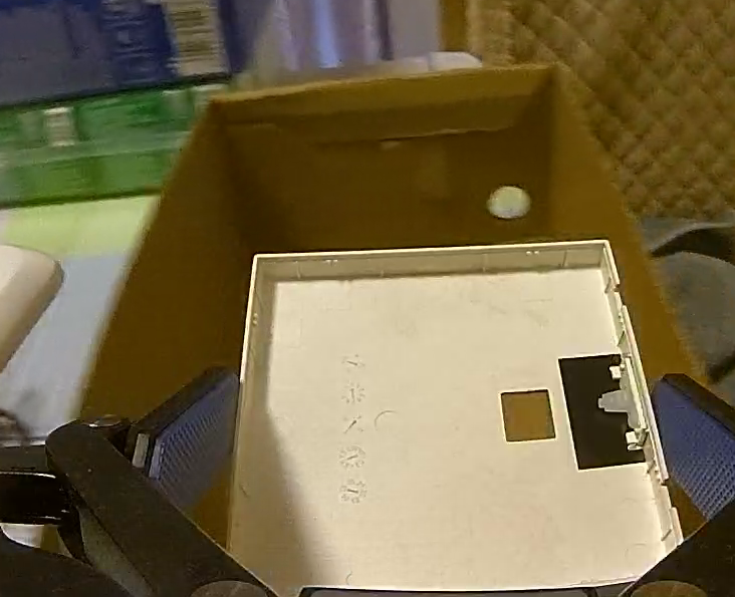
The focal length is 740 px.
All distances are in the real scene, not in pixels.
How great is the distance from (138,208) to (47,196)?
9.0 cm

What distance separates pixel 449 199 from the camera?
47.7 centimetres

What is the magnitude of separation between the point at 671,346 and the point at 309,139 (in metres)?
0.27

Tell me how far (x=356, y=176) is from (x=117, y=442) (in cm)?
37.9

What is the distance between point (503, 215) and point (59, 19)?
353 millimetres

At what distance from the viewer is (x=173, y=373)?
34.8 cm

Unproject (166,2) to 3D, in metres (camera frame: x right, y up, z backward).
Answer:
(-0.147, 0.205, -0.492)

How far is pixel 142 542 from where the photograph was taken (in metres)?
0.07

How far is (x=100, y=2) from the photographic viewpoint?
491mm

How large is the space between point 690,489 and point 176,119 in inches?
20.27

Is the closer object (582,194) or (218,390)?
(218,390)

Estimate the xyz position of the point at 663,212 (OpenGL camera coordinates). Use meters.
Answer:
(0.321, 0.090, -0.773)

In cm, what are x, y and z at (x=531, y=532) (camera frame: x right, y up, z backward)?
(2.9, -4.3, -13.2)

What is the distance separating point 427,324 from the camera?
0.16 meters

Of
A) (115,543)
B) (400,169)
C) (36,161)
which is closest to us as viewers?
(115,543)

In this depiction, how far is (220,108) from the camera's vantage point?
43.8 cm

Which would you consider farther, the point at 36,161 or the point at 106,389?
the point at 36,161

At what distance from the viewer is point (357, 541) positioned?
0.13m

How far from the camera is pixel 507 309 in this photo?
0.16 m

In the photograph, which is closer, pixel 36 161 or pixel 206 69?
pixel 206 69

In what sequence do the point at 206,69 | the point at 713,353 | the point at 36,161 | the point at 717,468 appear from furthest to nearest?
the point at 713,353
the point at 36,161
the point at 206,69
the point at 717,468

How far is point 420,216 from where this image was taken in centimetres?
48.6

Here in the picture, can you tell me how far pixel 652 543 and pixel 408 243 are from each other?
0.38 meters
